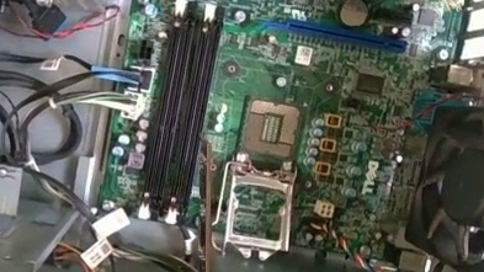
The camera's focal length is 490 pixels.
[request] With sorted(objs, key=lambda o: o.x), would the motherboard located at <317, 79> appear before or after a detection at the image's centre column?
[reply] after
[request] Should the camera pan left to bring the motherboard located at <317, 79> to the centre of the shot?
[reply] no
